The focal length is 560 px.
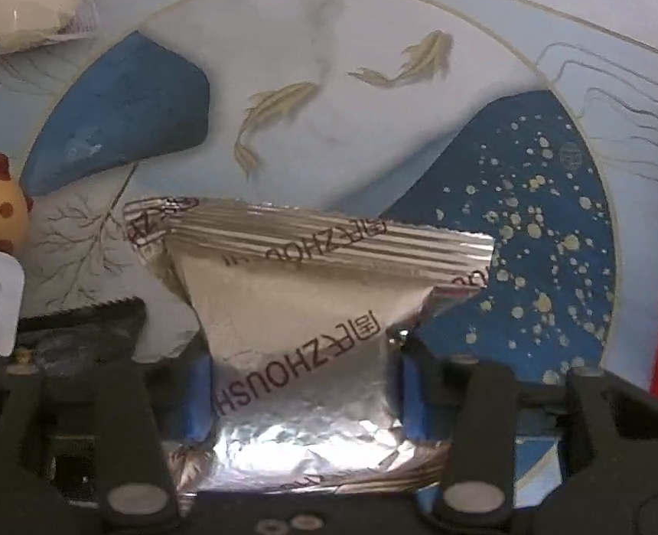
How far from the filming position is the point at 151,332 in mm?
190

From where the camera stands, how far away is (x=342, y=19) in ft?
0.81

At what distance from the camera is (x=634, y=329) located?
206 mm

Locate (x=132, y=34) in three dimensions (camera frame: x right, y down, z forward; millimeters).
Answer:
(-91, -107, 238)

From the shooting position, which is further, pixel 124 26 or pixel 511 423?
pixel 124 26

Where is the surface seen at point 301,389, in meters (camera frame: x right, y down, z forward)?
(-0.006, 0.026, 0.118)

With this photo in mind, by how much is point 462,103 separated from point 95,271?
0.17 m

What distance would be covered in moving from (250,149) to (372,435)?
5.44 inches

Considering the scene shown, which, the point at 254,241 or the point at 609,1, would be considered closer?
the point at 254,241

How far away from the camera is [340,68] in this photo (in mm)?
236

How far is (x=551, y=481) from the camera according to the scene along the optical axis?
0.600 feet

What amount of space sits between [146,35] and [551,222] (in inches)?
7.75

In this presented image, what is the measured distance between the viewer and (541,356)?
0.659ft

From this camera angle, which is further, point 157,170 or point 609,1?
point 609,1

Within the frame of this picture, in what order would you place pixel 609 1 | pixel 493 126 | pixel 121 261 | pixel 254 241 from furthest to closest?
pixel 609 1
pixel 493 126
pixel 121 261
pixel 254 241

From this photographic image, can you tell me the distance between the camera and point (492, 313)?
0.20 meters

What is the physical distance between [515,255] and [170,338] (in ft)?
0.43

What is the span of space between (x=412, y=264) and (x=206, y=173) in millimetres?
115

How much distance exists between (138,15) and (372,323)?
204 millimetres

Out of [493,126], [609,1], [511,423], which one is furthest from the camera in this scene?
[609,1]

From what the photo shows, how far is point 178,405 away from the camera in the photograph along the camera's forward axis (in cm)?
9.8

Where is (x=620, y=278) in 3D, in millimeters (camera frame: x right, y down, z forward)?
(119, 7, 212)

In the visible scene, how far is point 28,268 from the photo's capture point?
0.20 metres
